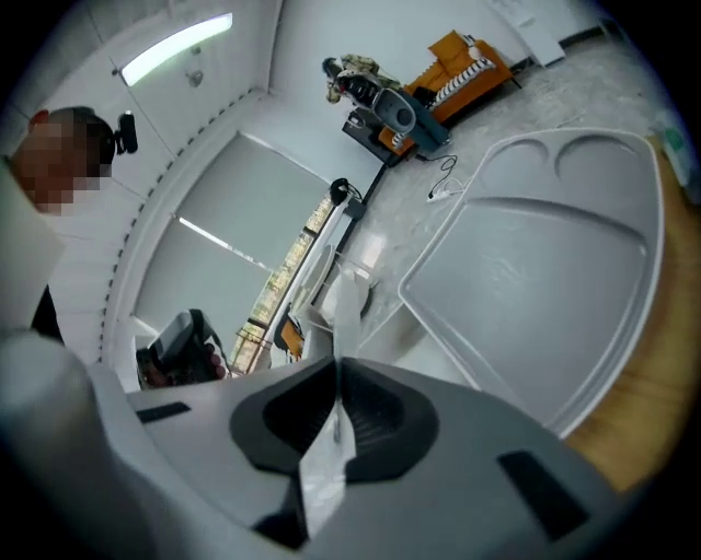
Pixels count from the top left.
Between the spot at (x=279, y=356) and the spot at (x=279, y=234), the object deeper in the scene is the spot at (x=279, y=234).
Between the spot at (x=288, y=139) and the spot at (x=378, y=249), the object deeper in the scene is the spot at (x=288, y=139).
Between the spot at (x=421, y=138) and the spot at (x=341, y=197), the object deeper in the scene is the spot at (x=341, y=197).
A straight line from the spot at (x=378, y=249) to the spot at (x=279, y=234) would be 169 centimeters long.
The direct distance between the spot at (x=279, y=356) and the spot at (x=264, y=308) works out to 108 centimeters.
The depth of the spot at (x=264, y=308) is 254 centimeters.
